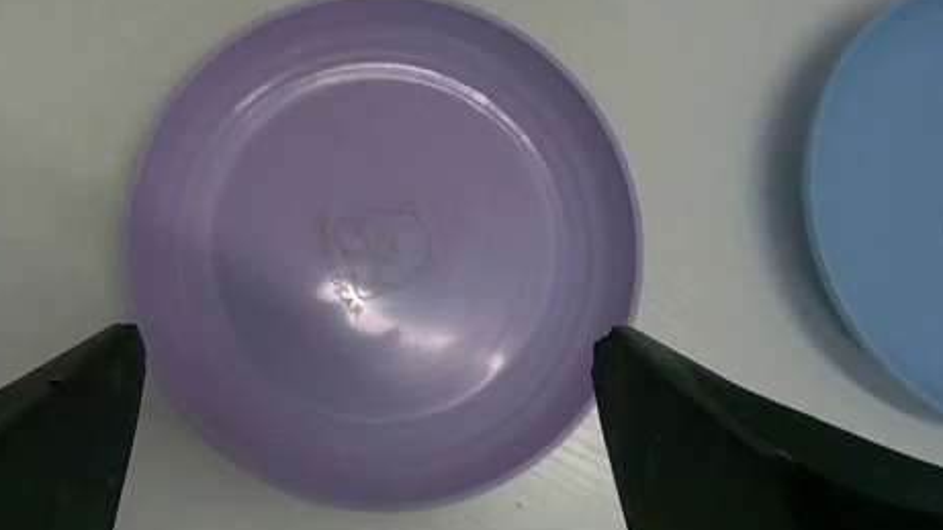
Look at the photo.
- If the end effector travels 18cm straight along where it's pointed, does it stop short of the lilac plate at 381,226? True or false?
= False
- how far is the blue plate at 913,150 off the gripper centerline, left or right? Measure in cm. Use signs: + is right.
= 24.0
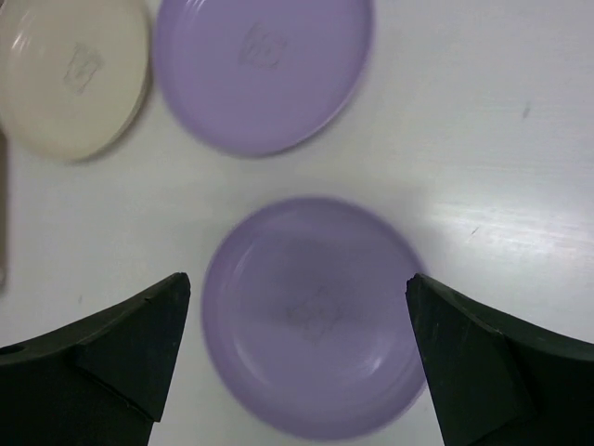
- If the end effector travels 13cm straight along where it's pointed, does it stop short of the lilac plate at 254,73? True or false?
= True
- how far is the lilac plate at 254,73 off the gripper centerline, left or right? Measure in cm. Count right as positive.
= -3.9
